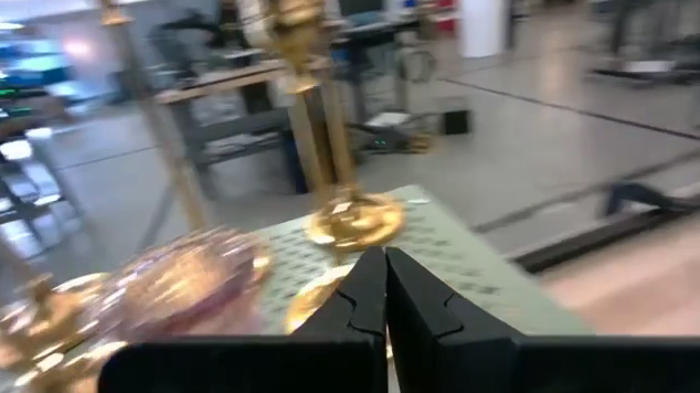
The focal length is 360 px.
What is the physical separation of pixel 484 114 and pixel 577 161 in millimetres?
1217

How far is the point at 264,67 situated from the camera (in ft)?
8.755

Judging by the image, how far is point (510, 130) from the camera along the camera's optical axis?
9.759 feet

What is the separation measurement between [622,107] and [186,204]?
372.1 centimetres

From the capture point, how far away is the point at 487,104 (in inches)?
143.36

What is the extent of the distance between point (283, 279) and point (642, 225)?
43.2cm

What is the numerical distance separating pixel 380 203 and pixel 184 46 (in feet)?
9.973

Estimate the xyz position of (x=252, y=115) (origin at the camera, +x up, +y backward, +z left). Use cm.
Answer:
(59.6, -263.4, 71.7)

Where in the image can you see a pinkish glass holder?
(195,278)

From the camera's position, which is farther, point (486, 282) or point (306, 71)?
point (486, 282)

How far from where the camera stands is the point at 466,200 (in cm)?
215.1

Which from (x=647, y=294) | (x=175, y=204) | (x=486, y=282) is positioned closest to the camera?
(x=486, y=282)

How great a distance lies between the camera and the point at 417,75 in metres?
3.263

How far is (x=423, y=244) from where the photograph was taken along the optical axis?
0.224 metres

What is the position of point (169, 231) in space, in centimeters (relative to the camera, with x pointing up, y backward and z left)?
(-23.9, -244.8, 123.9)

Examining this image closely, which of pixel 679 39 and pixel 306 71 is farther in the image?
pixel 679 39

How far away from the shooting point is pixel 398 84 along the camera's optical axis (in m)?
3.409

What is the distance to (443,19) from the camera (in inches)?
232.28
